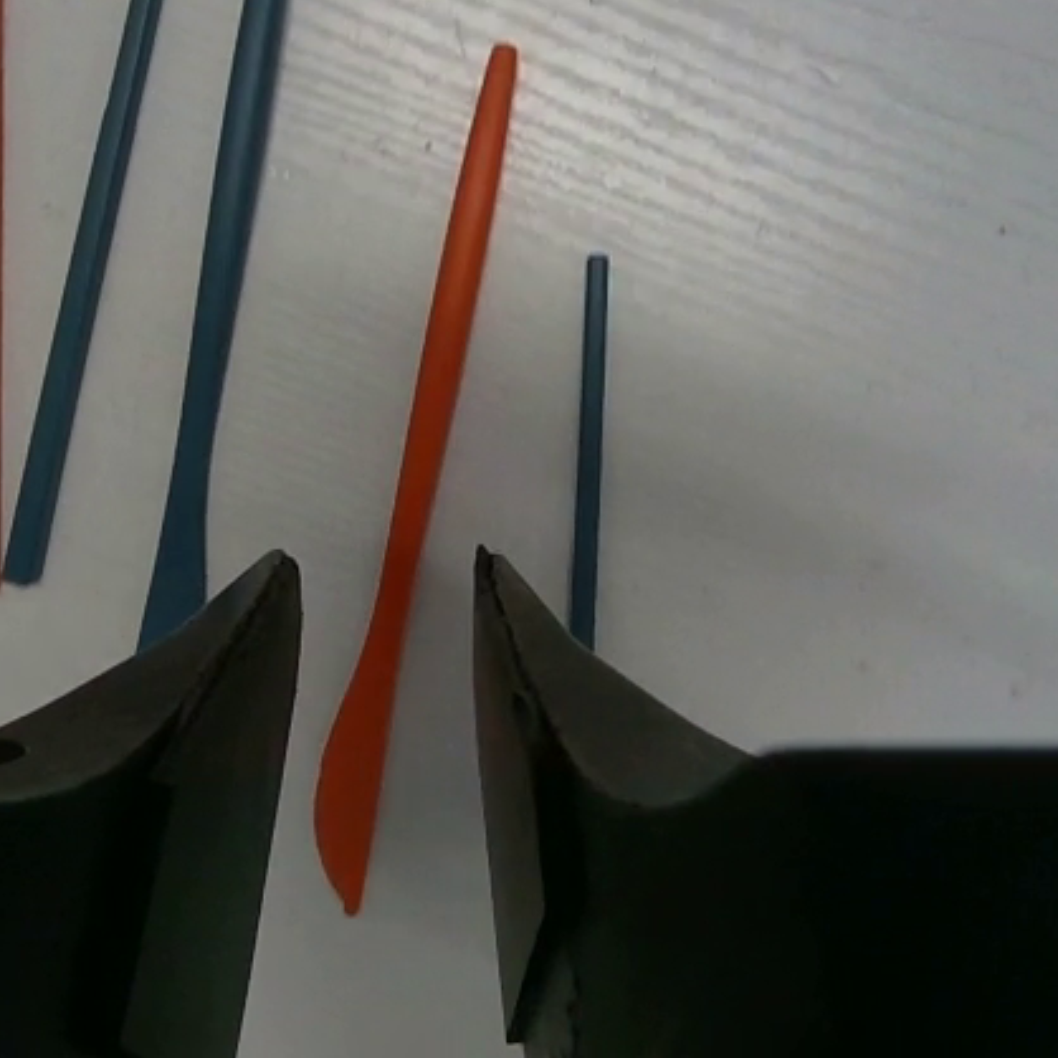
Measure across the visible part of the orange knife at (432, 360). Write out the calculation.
Physical size ≈ 18.2 cm
Opposite edges: (332, 880), (493, 48)
Apparent size = sqrt((493 - 332)^2 + (880 - 48)^2) = 847 px
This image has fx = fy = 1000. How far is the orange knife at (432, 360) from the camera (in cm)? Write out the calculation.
Distance = focal length * physical size / apparent size = 1000 * 18.2 / 847 = 21.5 cm
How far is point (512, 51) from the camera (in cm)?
18.6
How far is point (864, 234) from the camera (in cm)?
18.6
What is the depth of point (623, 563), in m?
0.204
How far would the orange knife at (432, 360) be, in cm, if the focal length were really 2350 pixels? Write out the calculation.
Distance = focal length * physical size / apparent size = 2350 * 18.2 / 847 = 50.5 cm
